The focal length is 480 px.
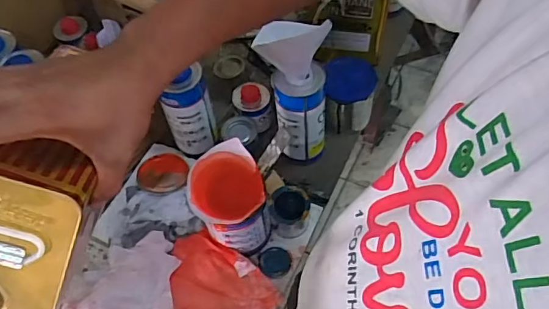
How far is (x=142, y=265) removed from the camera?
29.86 inches

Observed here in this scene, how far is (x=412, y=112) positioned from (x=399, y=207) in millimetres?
1555

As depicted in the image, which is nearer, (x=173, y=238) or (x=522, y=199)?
(x=522, y=199)

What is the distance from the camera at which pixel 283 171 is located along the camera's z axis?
2.918 feet

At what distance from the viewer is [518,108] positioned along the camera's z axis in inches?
10.48

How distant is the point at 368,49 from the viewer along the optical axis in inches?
39.43

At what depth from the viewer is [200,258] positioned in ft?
2.588

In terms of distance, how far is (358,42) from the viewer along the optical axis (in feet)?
3.250

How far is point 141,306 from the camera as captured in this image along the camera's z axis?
2.425ft

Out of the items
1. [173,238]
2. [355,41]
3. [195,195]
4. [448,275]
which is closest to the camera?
[448,275]

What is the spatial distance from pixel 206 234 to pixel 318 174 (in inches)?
9.38

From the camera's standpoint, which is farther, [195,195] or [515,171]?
[195,195]

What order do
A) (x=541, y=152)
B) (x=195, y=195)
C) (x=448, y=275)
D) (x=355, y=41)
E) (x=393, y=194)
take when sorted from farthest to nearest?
(x=355, y=41) > (x=195, y=195) > (x=393, y=194) > (x=448, y=275) > (x=541, y=152)

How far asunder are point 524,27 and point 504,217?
0.106m

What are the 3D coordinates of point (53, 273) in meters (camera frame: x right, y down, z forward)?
(-0.165, 0.089, 0.361)

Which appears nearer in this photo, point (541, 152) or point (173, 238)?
point (541, 152)

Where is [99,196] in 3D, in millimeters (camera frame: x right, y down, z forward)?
(-138, 33, 382)

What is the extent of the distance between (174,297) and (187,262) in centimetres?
6.0

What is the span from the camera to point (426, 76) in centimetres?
194.3

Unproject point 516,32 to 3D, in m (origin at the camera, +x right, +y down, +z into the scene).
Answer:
(0.138, -0.070, 0.275)

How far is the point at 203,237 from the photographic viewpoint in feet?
2.604

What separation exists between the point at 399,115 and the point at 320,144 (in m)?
1.026

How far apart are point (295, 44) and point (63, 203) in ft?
1.547
